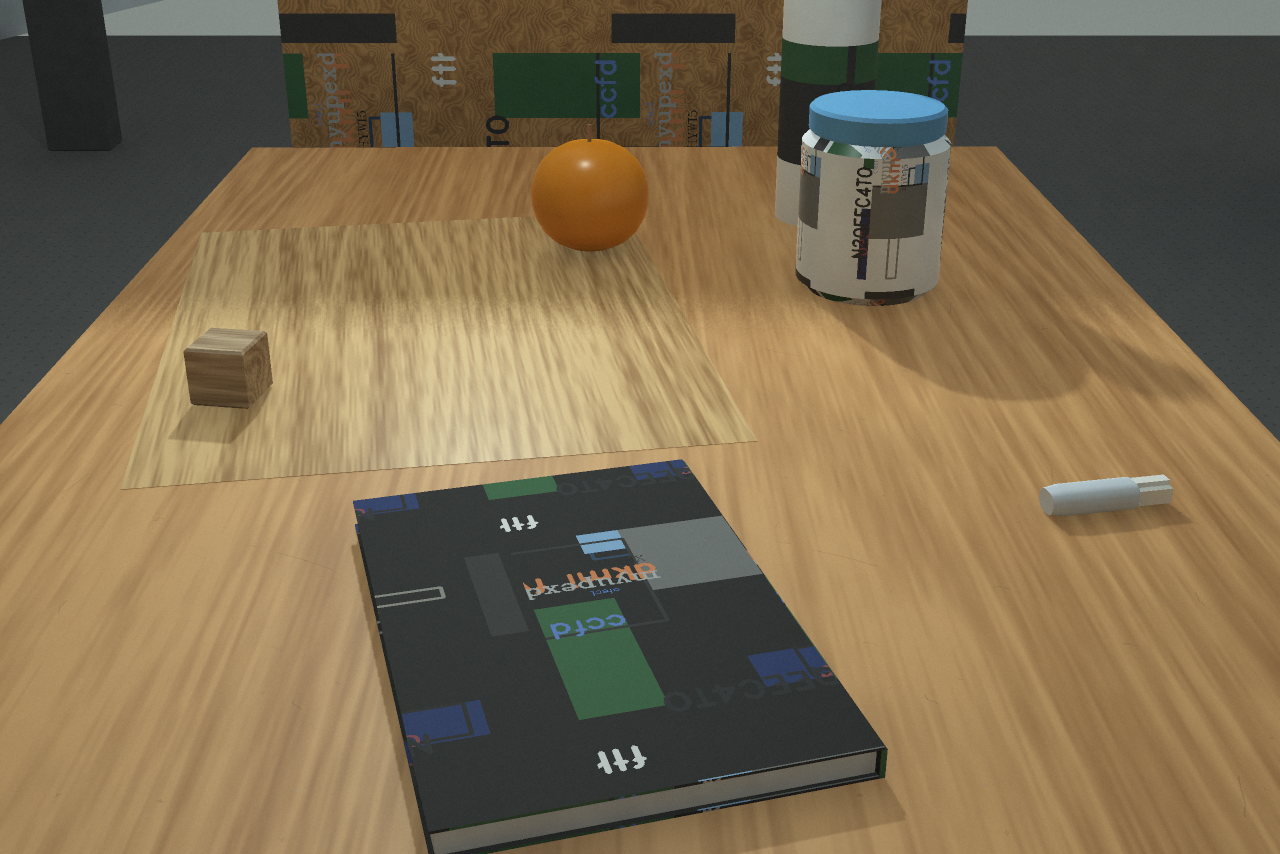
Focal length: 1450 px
> I want to know how far the spot at (880,78) is from the camera. Tell me briefly.
Depth: 50.7 inches.
> which is nearer, the book at pixel (594,660) or the plug at pixel (1105,495)
Tell me briefly.
The book sits closer.
> Estimate the true distance between the book at pixel (594,660) and the spot at (1210,139). Tell me briefly.
148.6 inches
> Is the spot at (712,570) more than 50 inches from where the picture was taken? Reply YES or NO.
NO
> Can you tell how much farther the camera is from the jar at pixel (872,196) than from the block at pixel (228,368)? Tell me briefly.
The jar at pixel (872,196) is 4.1 inches farther back.
